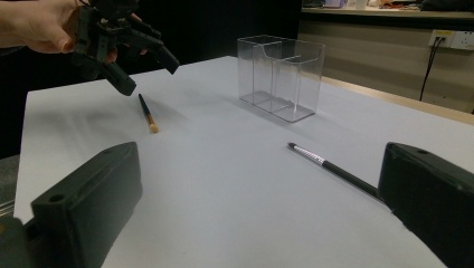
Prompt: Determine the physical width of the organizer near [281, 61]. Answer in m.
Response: My estimate is 0.131 m.

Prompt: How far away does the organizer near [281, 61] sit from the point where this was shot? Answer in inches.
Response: The depth is 12.5 in.

